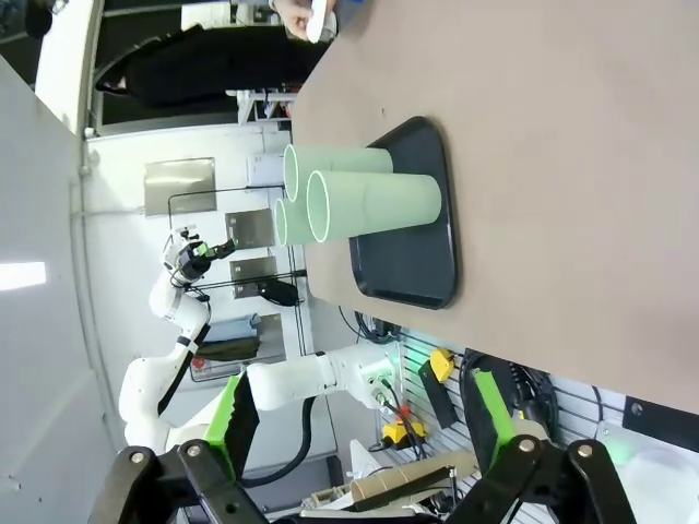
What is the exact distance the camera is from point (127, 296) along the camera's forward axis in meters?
3.765

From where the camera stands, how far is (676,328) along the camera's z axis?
0.732 ft

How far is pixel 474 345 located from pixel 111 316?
427.6 centimetres

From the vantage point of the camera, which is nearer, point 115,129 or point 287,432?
point 115,129

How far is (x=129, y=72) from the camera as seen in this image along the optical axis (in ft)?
6.237

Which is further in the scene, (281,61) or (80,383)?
(80,383)

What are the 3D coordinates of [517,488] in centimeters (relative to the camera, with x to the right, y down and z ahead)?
(3.8, 5.1, 7.8)

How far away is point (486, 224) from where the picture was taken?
425 millimetres

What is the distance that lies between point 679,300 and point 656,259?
0.037m

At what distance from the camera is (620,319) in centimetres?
27.4

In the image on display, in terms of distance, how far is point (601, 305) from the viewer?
29.3 cm

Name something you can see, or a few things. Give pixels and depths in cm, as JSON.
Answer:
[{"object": "cups", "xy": [377, 201], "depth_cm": 45.8}]

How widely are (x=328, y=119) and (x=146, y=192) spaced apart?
3673 millimetres

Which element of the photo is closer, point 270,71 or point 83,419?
point 270,71

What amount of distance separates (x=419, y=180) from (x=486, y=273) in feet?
0.490

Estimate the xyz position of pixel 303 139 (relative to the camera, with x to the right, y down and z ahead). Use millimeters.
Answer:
(-145, -369, 1061)

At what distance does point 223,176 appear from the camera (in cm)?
406.5

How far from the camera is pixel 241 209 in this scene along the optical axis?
164.96 inches
